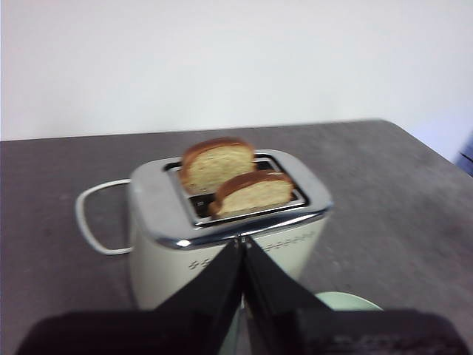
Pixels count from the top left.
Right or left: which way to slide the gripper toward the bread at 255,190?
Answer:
That's right.
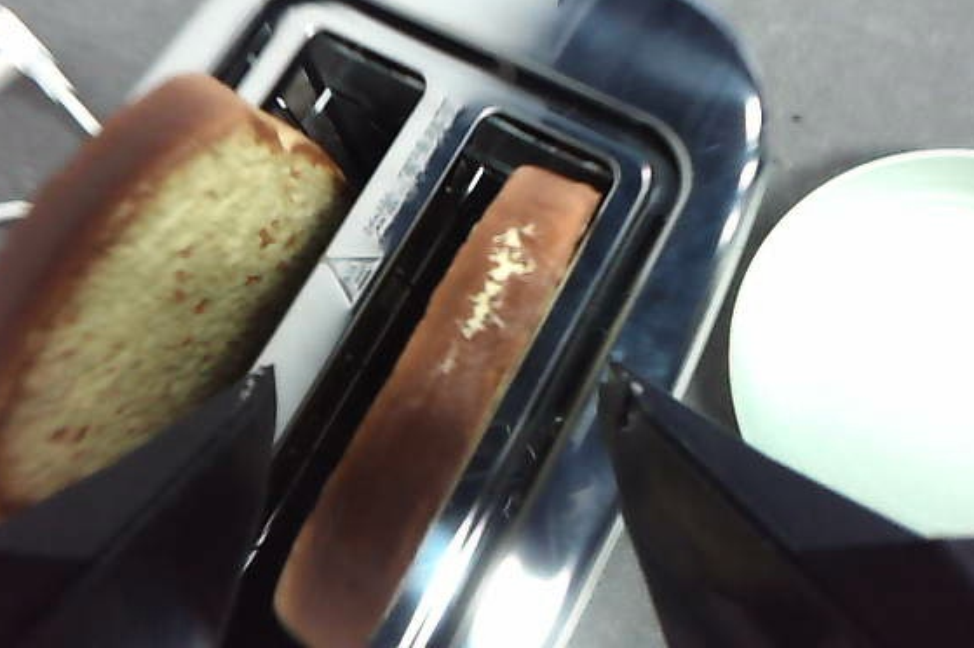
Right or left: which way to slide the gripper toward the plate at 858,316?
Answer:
That's right.
